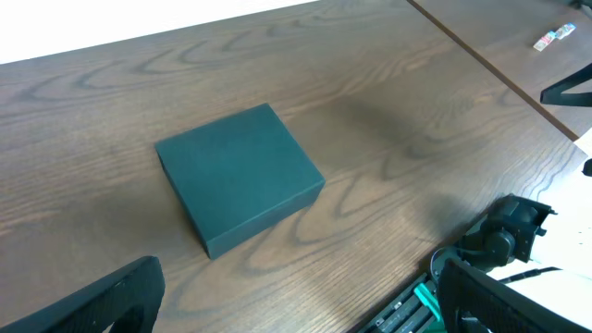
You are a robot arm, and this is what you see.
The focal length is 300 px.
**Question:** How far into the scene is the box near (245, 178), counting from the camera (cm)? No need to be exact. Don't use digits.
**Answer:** forty-five centimetres

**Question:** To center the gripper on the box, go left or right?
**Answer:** left

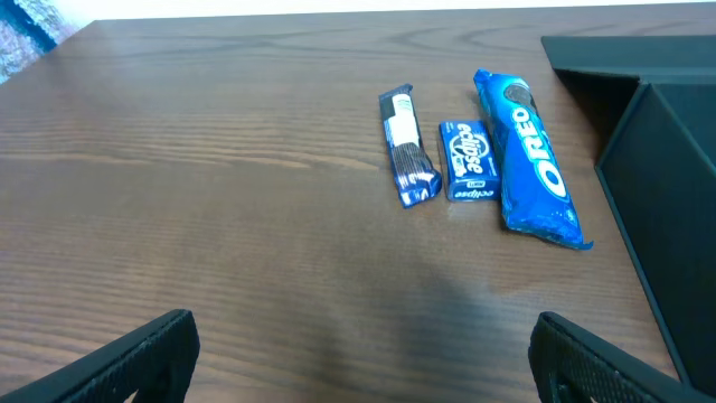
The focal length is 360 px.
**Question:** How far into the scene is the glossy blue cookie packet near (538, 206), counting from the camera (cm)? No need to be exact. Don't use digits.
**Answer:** twenty-three centimetres

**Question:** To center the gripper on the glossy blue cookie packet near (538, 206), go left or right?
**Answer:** right

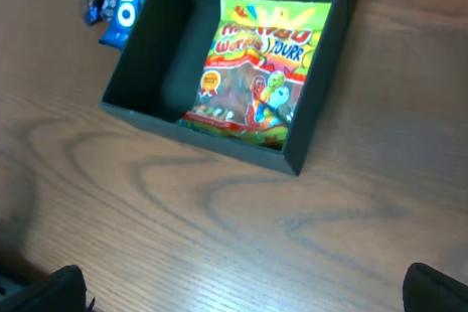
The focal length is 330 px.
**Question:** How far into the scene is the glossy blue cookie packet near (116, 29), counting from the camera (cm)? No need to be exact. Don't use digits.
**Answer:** forty centimetres

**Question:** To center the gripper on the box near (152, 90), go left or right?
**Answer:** left

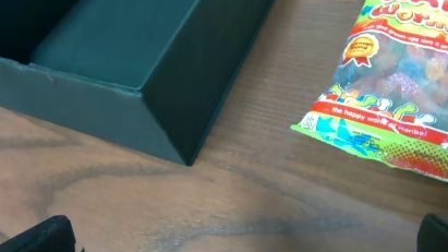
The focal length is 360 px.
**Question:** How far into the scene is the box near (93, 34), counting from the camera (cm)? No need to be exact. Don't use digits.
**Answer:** thirty-two centimetres

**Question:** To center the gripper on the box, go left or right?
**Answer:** left

